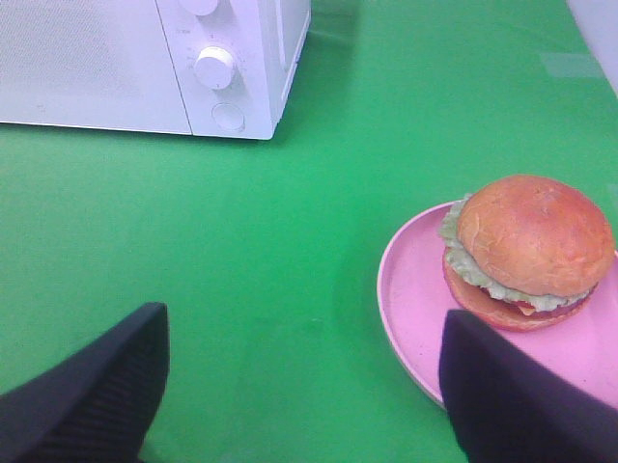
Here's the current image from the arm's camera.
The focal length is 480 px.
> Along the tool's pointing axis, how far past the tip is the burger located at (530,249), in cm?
Something like 16.2 cm.
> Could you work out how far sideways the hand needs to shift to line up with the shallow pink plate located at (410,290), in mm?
Approximately 83 mm to the right.
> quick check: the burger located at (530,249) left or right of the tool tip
Pretty sure it's right.
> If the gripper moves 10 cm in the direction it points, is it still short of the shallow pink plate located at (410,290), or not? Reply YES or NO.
YES
